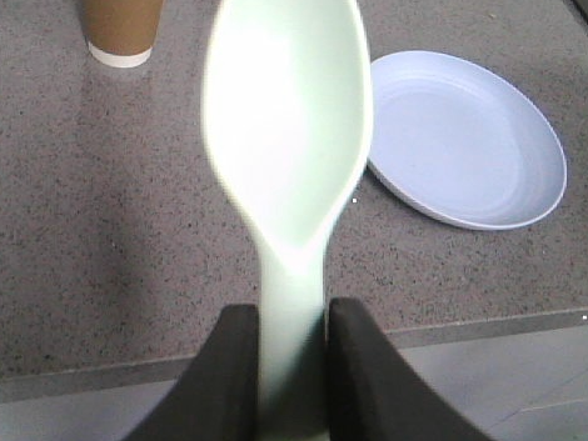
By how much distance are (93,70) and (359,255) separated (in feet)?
0.948

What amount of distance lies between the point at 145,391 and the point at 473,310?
0.876 ft

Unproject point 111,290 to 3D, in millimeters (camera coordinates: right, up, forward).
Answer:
(-128, -49, 443)

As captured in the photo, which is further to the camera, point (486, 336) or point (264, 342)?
point (486, 336)

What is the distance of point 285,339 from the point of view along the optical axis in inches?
4.41

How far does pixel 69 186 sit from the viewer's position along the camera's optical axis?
48.1cm

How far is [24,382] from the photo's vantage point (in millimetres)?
403

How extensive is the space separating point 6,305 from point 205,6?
374mm

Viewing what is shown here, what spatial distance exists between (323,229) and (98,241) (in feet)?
1.214

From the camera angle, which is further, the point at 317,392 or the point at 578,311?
the point at 578,311

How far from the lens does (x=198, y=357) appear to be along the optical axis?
0.095 metres

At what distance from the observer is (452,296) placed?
516 mm

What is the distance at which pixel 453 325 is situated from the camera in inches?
19.80

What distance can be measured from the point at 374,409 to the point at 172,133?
48.0cm

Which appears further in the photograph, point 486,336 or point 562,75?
point 562,75

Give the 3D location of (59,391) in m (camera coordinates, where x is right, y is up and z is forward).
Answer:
(-0.157, -0.115, 0.427)

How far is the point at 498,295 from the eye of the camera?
529 millimetres

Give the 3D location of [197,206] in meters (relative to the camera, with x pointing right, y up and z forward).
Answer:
(-0.078, 0.011, 0.501)

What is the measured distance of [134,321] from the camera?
43.5 centimetres

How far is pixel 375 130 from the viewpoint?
58.7 cm

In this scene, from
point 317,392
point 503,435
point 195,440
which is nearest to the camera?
point 195,440

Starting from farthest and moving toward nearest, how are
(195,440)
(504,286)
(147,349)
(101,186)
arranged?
(504,286) → (101,186) → (147,349) → (195,440)

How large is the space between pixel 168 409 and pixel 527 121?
62.5 centimetres
